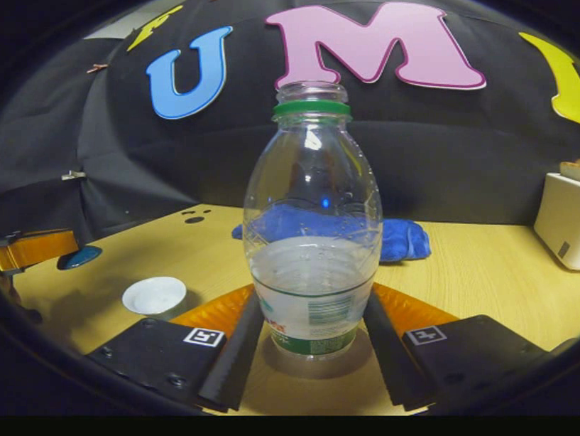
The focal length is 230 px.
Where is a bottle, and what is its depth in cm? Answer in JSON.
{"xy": [312, 224], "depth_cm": 8.5}
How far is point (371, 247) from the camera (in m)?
0.095
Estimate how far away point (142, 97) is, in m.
0.414
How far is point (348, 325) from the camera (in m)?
0.105
